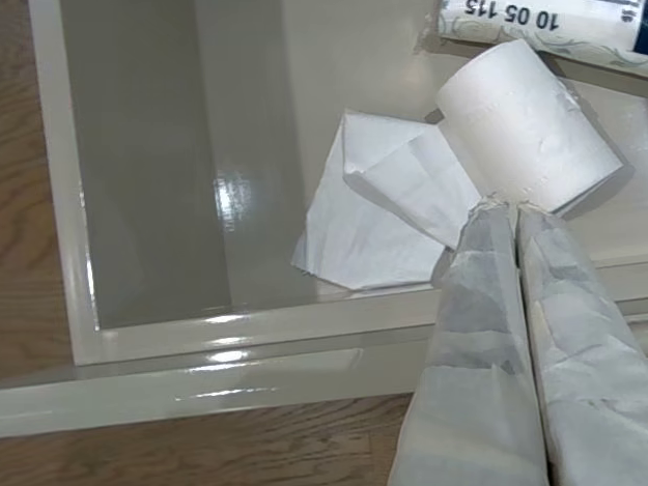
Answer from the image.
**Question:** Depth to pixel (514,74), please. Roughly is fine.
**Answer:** 381 mm

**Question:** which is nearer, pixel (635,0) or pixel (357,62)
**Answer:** Pixel (635,0)

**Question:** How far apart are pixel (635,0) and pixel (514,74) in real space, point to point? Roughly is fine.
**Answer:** 82 mm

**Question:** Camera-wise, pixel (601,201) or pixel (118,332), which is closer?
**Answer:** Pixel (118,332)

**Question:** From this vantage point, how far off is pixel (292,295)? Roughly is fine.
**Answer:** 461 mm

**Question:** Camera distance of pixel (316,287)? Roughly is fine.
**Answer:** 455 mm

